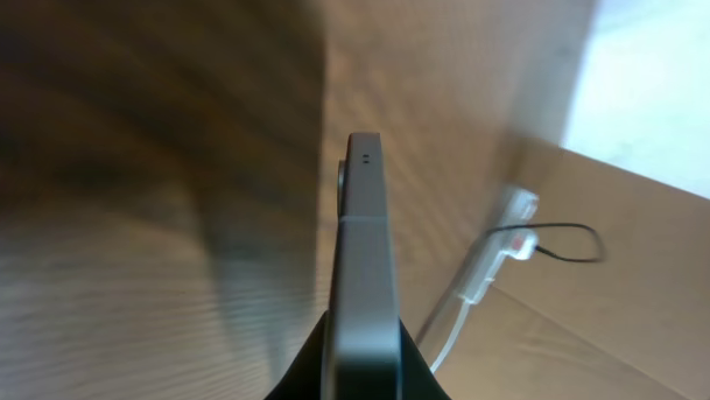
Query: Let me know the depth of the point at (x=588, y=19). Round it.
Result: 44 cm
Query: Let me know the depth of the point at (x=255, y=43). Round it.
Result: 9 cm
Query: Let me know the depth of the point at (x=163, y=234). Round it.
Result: 9 cm
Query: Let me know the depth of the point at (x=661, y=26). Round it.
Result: 43 cm
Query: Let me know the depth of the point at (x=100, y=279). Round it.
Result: 8 cm
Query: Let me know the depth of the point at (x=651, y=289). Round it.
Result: 86 cm
